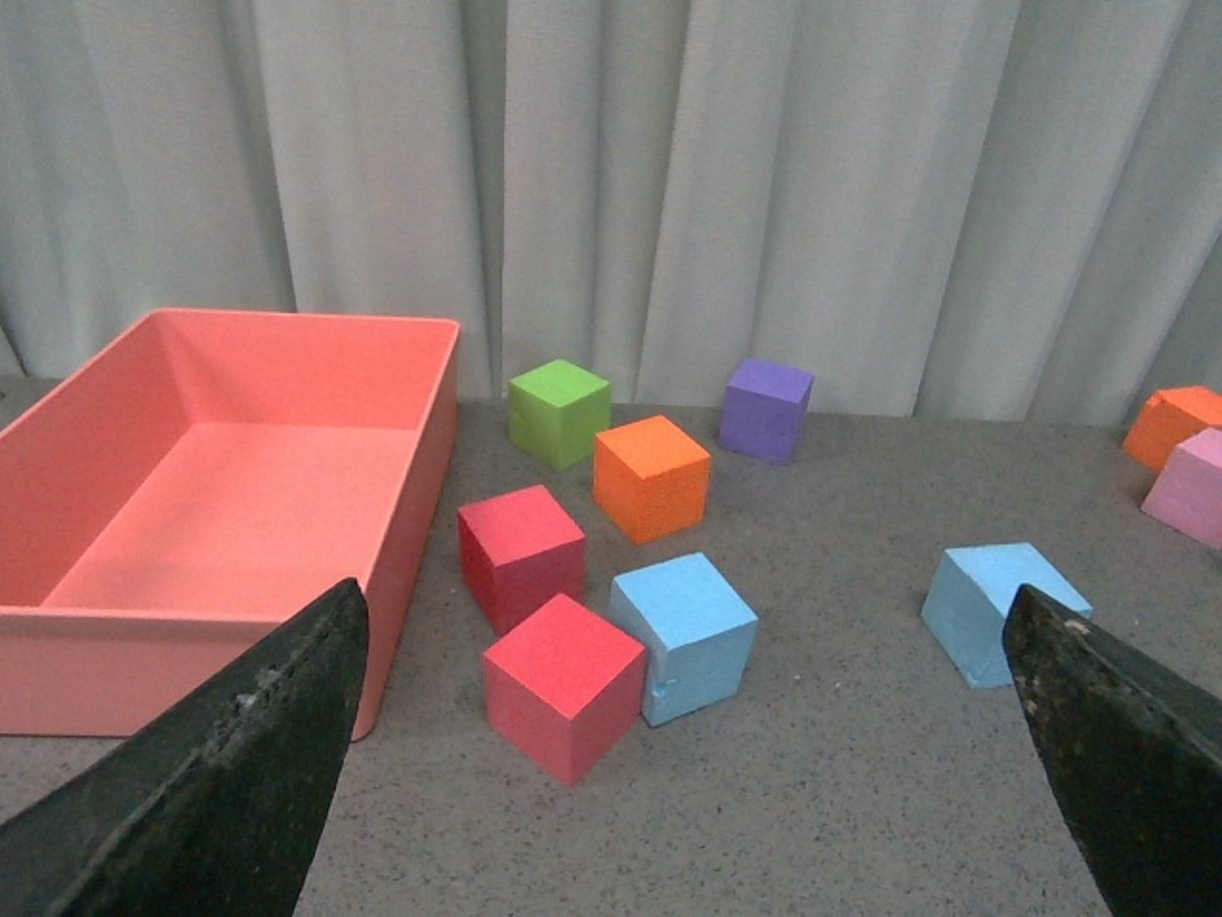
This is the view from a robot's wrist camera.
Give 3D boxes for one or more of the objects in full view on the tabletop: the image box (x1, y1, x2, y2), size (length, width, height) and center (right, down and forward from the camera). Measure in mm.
- red cube: [483, 594, 647, 785], [61, 58, 60], [-23, 123, 390] mm
- light blue cube: [609, 552, 758, 726], [60, 59, 63], [36, 104, 424] mm

